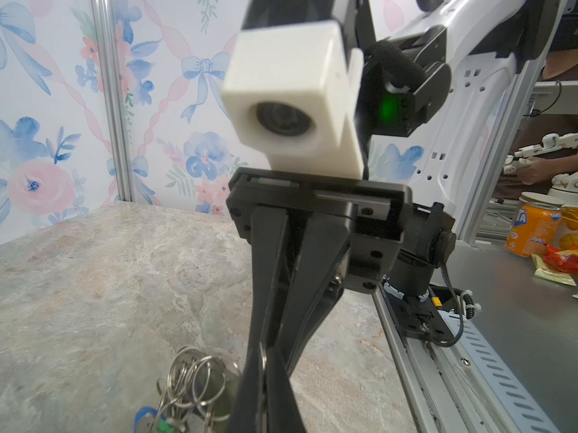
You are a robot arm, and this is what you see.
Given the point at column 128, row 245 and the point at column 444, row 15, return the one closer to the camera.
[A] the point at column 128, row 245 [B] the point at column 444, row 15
B
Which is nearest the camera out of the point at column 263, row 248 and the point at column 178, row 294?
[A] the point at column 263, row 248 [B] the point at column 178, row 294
A
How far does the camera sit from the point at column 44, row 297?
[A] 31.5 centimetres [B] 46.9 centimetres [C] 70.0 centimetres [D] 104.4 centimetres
A
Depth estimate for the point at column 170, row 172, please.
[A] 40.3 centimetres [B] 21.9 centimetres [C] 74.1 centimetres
C
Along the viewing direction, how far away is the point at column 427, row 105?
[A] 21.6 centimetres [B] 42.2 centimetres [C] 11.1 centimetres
A
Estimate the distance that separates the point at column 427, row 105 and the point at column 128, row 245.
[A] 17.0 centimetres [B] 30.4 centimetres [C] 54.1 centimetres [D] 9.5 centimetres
C
